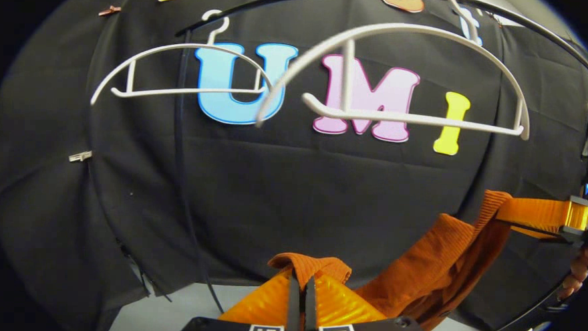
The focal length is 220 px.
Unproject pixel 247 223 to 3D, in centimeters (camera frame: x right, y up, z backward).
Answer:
(-16.5, -22.9, -71.6)

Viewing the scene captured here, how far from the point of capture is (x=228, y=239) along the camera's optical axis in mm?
739

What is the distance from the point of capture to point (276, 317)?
7.6 cm

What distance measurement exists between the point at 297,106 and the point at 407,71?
0.396 m

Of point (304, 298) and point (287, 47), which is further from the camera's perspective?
point (287, 47)

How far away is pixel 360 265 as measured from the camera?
0.839 meters

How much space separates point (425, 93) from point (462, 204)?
2.092ft

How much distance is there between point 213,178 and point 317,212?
375mm

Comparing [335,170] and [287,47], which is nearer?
[287,47]

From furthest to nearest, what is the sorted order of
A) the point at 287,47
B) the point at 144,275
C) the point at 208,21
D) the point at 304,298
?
the point at 144,275, the point at 287,47, the point at 208,21, the point at 304,298

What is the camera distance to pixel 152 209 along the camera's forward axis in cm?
70.1

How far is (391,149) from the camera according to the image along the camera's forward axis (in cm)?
65.8

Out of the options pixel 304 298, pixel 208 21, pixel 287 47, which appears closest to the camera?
pixel 304 298

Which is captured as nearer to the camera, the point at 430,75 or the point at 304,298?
the point at 304,298

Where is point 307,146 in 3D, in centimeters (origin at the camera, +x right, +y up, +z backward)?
(4.1, 6.6, -63.8)

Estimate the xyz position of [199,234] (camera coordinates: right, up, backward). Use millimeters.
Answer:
(-368, -299, -730)

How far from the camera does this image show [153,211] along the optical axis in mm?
704

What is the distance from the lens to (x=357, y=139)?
64.0 centimetres

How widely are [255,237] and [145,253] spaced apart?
2.054ft

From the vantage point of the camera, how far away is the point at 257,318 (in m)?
0.074

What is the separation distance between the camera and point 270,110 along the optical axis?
598 millimetres

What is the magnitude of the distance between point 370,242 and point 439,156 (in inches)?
18.90

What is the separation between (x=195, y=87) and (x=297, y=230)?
25.44 inches
